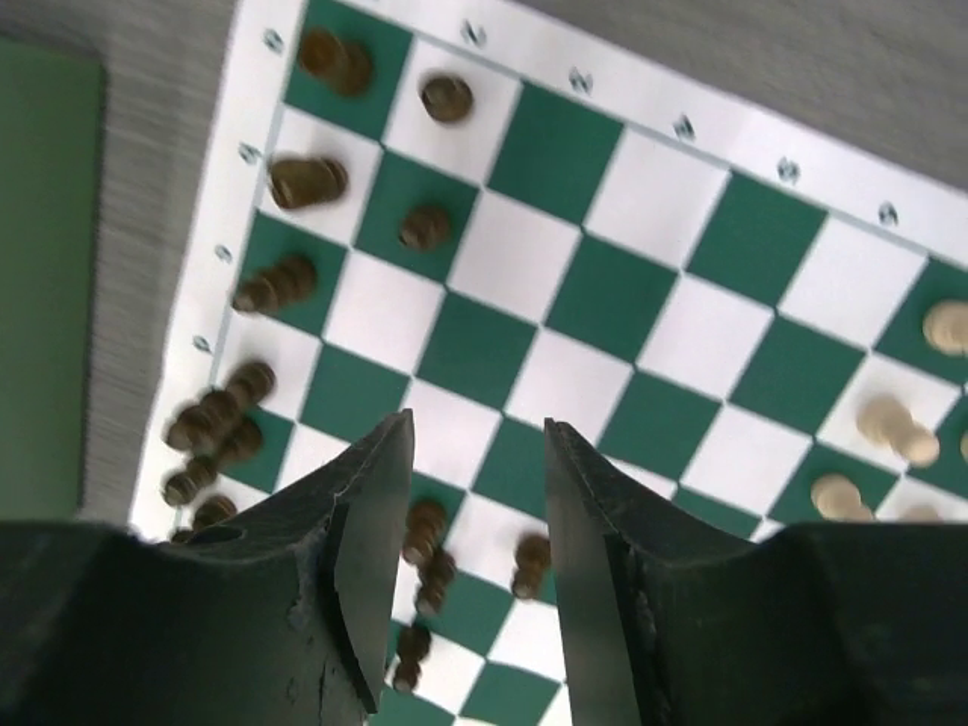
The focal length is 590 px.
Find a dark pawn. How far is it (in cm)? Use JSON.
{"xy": [415, 636], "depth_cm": 25.7}
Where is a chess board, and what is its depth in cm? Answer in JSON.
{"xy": [676, 273], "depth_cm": 20.4}
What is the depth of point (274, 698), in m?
0.063
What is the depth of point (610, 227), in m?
0.202
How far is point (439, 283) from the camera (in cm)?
21.3
